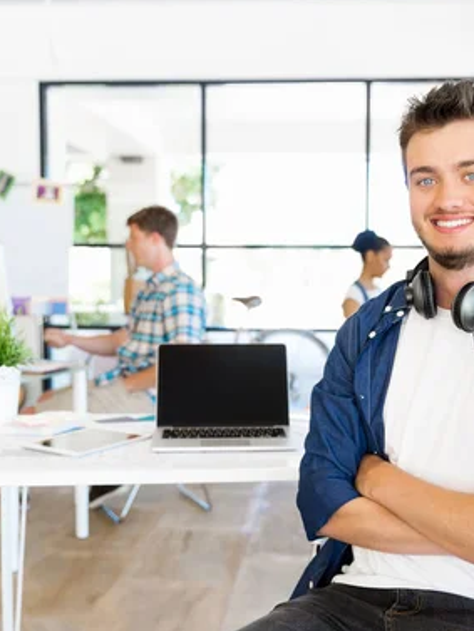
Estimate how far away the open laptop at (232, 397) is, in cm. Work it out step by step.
Edges: (157, 397), (289, 397)
True size ≈ 33.1 cm
Size in the image = 289 − 157 = 132 px
Focal length ≈ 860 px
Depth = focal length × true size / size in the image = 860 × 33.1 / 132 = 215.7 cm
